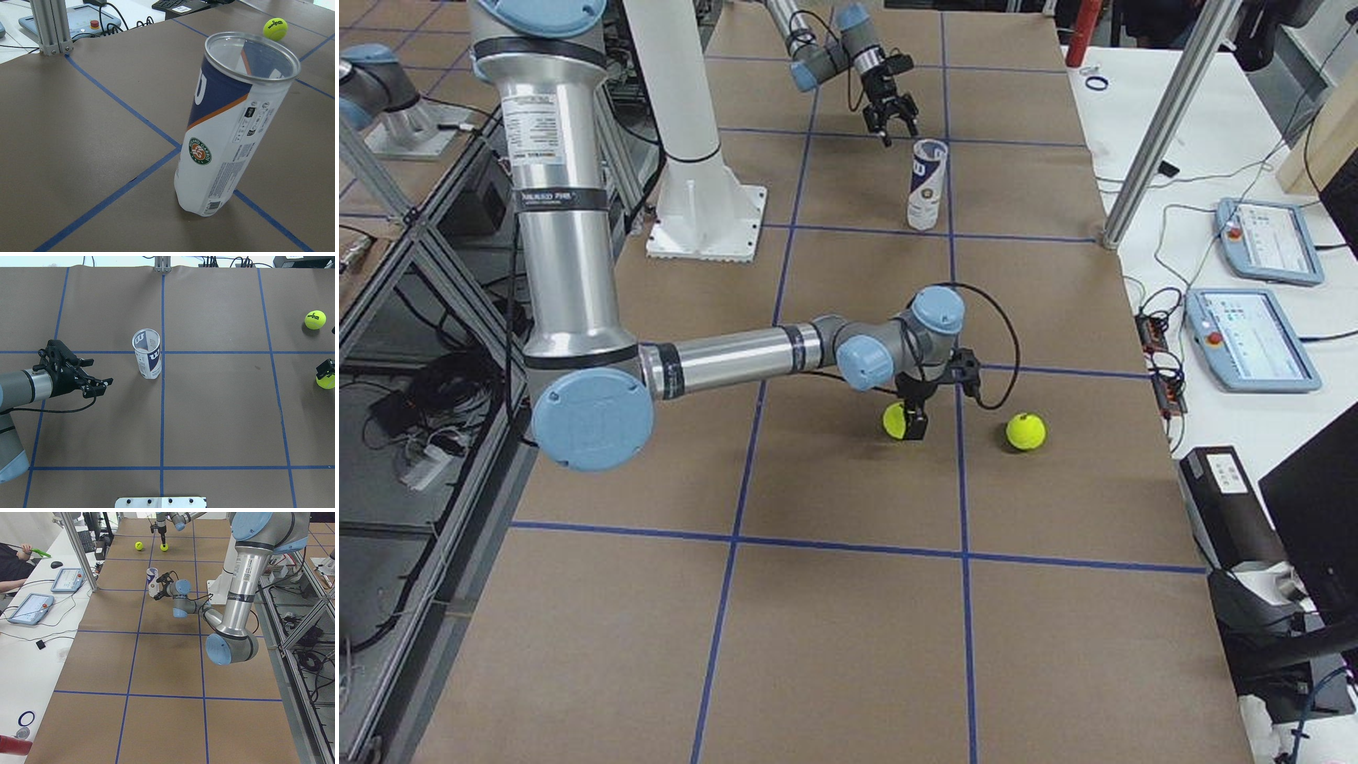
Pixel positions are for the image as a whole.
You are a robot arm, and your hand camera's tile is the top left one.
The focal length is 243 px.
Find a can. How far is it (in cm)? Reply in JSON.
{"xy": [230, 132], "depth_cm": 20.0}
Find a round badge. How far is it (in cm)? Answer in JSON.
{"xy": [200, 152], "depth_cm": 23.1}
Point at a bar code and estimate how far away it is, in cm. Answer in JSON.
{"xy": [210, 207], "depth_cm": 28.8}
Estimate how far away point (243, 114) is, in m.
0.185
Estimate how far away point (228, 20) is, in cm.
85.2
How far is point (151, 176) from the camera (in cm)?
35.0
